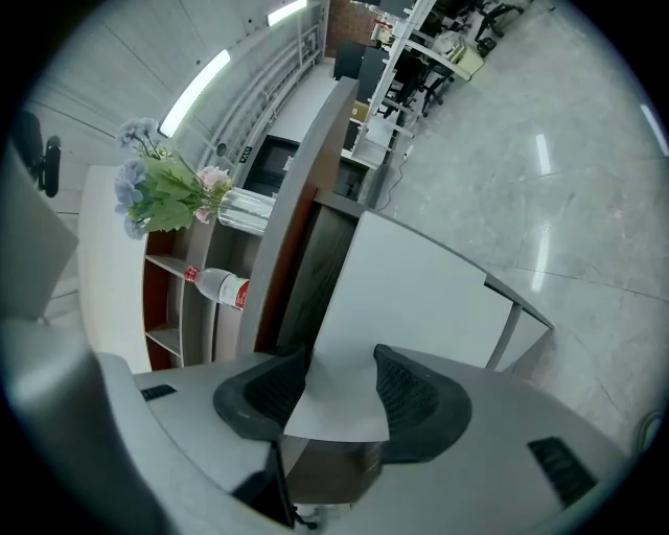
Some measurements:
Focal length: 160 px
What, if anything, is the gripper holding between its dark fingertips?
The gripper isn't holding anything; its fingers are open and empty.
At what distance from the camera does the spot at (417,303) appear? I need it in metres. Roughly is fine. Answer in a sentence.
By my estimate, the spot at (417,303) is 0.10 metres from the camera.
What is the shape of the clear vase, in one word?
Cylindrical
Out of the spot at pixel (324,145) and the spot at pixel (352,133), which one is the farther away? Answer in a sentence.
Checking the spot at pixel (324,145) against the spot at pixel (352,133), the farther from the camera turns out to be the spot at pixel (352,133).
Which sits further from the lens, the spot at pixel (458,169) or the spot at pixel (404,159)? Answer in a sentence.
From the camera's viewpoint, the farther of the spot at pixel (404,159) and the spot at pixel (458,169) is the spot at pixel (404,159).
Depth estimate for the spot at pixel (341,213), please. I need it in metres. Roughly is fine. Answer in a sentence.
Looking through the camera, the spot at pixel (341,213) is about 0.12 metres away.
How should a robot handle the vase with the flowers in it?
Grip the vase gently around its body and keep it upright so the flowers don't fall out.
